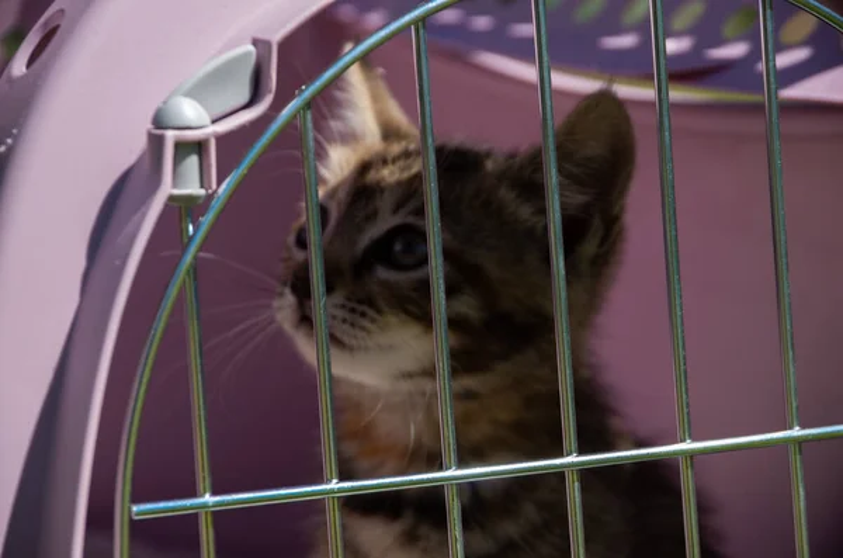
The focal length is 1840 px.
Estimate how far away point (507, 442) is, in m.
0.59
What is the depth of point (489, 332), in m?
0.58
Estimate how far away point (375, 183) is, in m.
0.60
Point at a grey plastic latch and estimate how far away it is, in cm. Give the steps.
Pixel: (204, 111)
Opposite edges: (170, 201), (239, 47)
Span in pixels = sqrt((239 - 170)**2 + (201 - 47)**2) = 169 px
Physical span ~ 3.8 cm
Depth = focal length * physical span / span in pixels = 1840 * 3.8 / 169 = 41.4 cm
